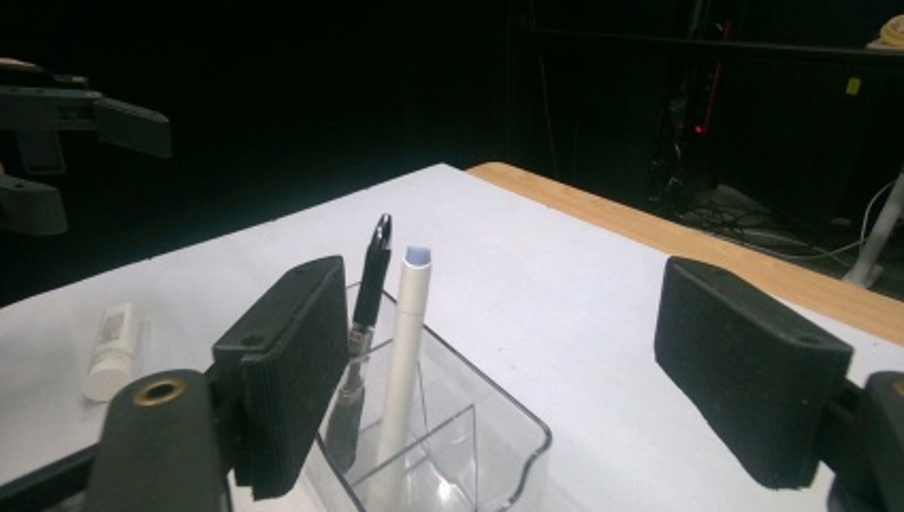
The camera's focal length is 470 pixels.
The span of the tube from edge to edge is 29 mm.
Comparing the tube with the holder, the nearer to the camera is the holder.
